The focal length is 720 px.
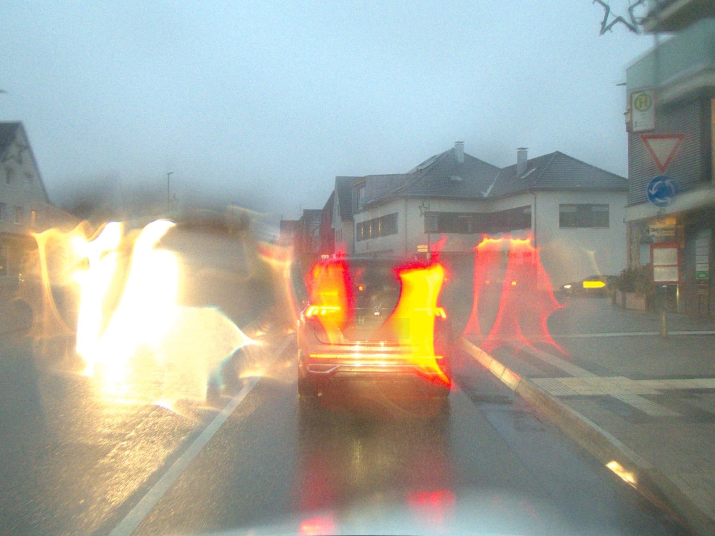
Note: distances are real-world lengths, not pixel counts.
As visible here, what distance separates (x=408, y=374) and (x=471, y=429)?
3.49ft

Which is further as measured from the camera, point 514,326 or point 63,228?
point 63,228

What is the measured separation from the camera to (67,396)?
8.20 meters

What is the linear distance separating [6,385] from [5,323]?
352 inches

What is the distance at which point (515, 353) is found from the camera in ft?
37.6

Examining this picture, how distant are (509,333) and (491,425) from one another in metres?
7.63

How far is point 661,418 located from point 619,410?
0.37 meters

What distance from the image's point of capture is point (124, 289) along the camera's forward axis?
90.1 feet

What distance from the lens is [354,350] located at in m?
7.69

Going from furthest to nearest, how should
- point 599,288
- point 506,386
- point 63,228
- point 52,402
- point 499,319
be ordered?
point 63,228, point 599,288, point 499,319, point 506,386, point 52,402

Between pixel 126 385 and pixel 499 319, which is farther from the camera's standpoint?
pixel 499 319

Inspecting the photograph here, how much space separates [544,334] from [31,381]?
937 cm

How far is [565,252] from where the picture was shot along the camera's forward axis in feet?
177

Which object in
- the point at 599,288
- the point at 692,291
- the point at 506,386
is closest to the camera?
the point at 506,386

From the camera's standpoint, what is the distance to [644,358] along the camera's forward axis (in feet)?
34.1

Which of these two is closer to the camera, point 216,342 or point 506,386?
point 506,386

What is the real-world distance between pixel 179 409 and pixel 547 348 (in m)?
6.72

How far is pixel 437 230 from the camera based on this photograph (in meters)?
60.5

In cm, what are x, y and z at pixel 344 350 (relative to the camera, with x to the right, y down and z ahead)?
(-14, 84, 766)

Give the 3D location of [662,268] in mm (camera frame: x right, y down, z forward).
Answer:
(10204, 16, 24071)

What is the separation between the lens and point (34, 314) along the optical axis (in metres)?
19.6

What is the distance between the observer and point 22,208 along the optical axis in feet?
195

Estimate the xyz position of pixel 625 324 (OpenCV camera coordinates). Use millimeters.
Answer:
(6052, 1214, 16272)
